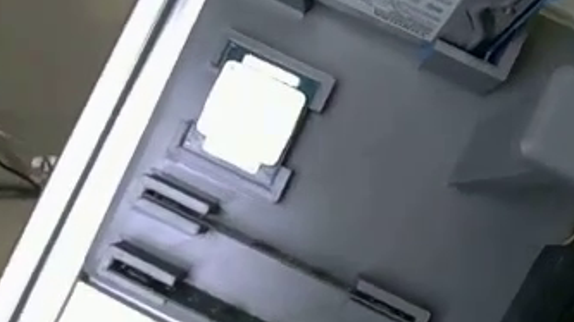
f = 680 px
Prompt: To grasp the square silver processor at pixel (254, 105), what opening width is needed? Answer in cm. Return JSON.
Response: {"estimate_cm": 4.3}

